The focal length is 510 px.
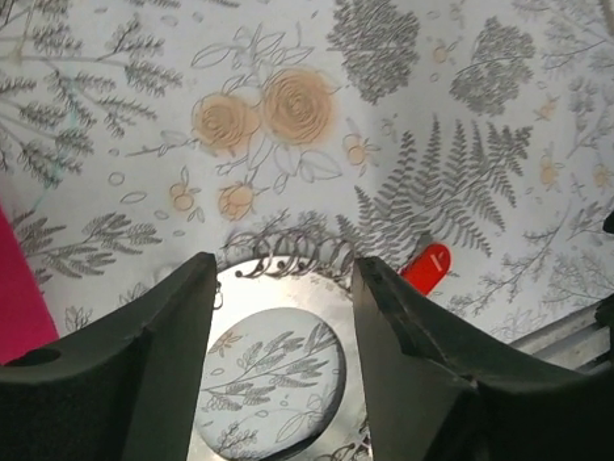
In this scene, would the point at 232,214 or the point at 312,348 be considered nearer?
the point at 232,214

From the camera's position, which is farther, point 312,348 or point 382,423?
point 312,348

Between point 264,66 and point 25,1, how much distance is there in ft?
0.35

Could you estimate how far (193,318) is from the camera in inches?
4.60

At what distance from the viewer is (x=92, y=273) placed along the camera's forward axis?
225 mm

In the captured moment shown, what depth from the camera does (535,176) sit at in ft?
1.13

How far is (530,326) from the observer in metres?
0.36

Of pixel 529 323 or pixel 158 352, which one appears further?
pixel 529 323

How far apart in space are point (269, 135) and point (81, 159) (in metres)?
0.09

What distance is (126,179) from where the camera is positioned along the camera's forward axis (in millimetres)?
225

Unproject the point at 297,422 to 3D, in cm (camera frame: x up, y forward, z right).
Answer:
(-10.5, 28.6, -0.6)

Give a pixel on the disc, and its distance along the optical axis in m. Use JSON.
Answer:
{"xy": [280, 288], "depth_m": 0.268}

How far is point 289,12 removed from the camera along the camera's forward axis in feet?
0.81

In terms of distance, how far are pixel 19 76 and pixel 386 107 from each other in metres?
0.18

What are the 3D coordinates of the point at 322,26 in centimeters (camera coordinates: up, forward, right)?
(10.4, 25.6, 0.8)

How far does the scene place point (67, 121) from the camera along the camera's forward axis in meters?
0.21

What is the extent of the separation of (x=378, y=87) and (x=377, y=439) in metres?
0.20

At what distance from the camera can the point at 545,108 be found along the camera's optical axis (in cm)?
33.9

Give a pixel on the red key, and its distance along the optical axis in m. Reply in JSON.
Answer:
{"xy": [429, 268], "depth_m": 0.309}
